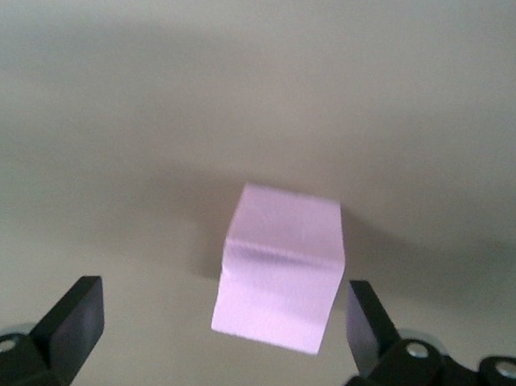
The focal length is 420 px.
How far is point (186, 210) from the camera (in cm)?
26.9
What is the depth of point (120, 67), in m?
0.243
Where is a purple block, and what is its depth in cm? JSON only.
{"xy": [283, 258], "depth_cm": 20.2}
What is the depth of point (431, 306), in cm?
26.8
